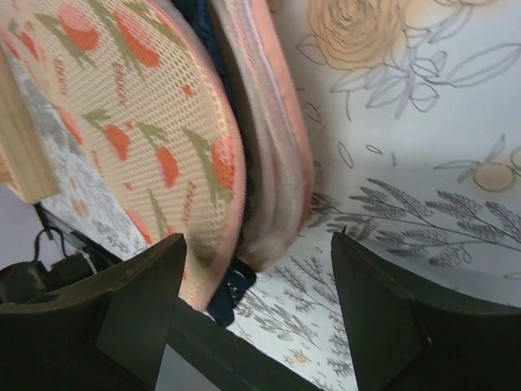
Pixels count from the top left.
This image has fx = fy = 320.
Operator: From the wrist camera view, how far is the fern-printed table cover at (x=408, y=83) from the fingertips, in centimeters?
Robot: 8.9
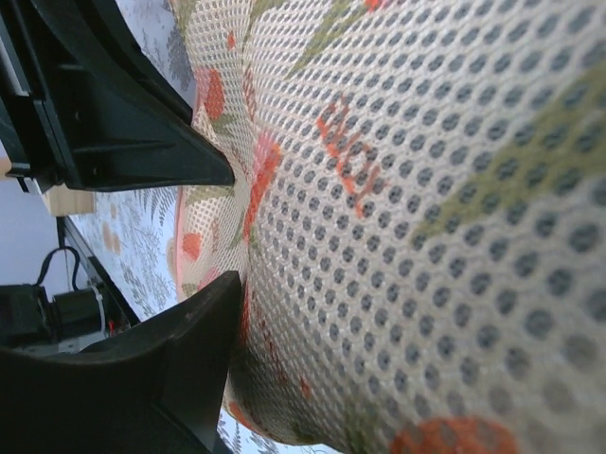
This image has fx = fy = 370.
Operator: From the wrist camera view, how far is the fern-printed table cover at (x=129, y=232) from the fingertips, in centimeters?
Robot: 30.8
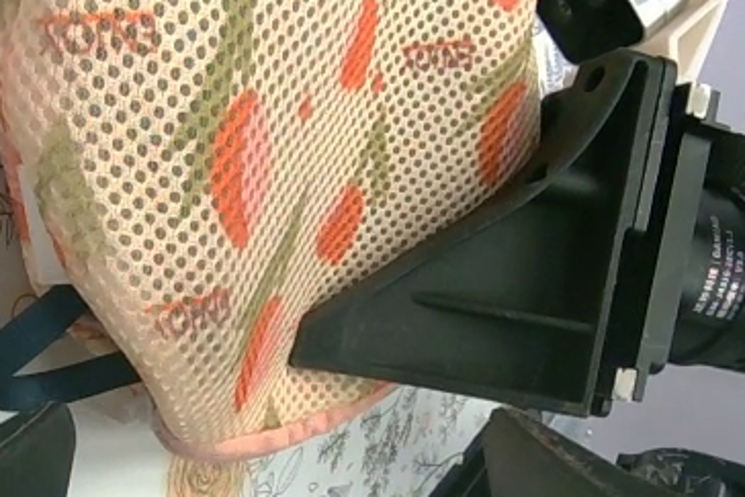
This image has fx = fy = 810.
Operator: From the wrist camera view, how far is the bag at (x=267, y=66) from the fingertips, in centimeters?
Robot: 7.2
